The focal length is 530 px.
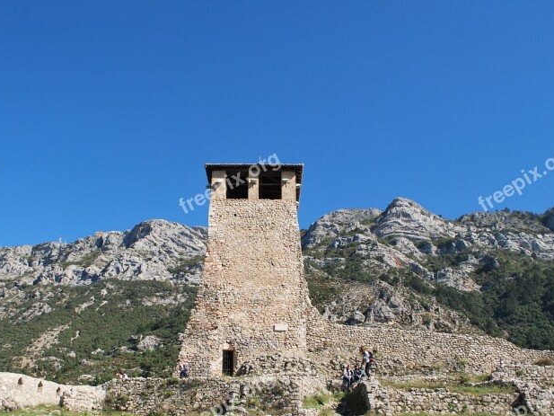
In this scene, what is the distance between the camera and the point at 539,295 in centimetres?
5765

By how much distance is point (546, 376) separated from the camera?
1921 centimetres

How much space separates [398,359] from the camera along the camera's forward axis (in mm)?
22726

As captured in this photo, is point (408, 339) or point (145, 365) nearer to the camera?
point (408, 339)

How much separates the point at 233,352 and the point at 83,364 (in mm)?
37260

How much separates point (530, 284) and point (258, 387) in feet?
173

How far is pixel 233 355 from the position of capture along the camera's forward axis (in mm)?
21063

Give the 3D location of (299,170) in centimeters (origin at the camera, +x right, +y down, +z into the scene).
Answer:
(107, -181, 2567)

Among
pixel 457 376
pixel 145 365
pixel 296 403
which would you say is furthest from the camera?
pixel 145 365

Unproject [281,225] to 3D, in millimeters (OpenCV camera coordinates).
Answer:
(191, 825, 24197)

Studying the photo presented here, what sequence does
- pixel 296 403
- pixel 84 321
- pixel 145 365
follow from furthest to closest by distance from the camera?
pixel 84 321, pixel 145 365, pixel 296 403

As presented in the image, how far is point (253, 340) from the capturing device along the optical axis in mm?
21326

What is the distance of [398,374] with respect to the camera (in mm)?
21648

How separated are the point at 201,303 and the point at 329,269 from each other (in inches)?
1772

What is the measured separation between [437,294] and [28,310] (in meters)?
55.2

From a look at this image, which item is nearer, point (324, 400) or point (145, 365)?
point (324, 400)

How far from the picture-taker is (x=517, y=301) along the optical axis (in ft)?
188

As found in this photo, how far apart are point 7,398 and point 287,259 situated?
1211 cm

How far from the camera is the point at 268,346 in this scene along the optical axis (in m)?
21.2

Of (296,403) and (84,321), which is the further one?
(84,321)

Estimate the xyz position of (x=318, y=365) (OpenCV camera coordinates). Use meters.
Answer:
(1.66, 6.39, 21.65)

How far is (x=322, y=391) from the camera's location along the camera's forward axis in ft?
62.7

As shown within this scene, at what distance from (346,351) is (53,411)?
38.8 ft
